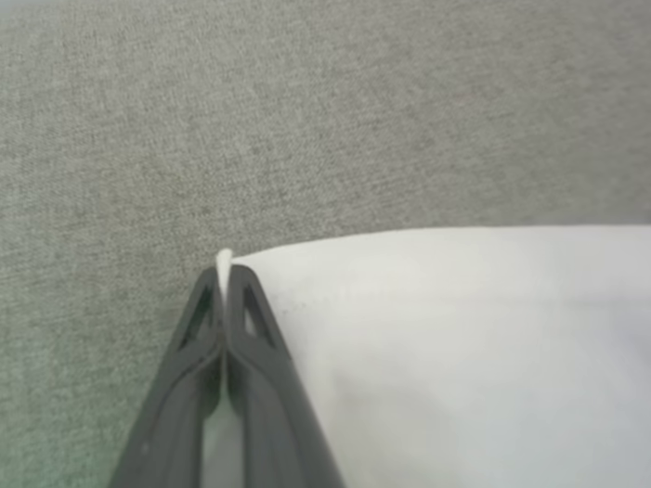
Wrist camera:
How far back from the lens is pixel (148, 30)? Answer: Depth: 4.5 inches.
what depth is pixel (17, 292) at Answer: Pixel (17, 292) sits about 3.2 inches away.
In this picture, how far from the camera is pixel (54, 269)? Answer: Somewhere near 3.3 inches.
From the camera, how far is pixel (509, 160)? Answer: Approximately 4.4 inches.
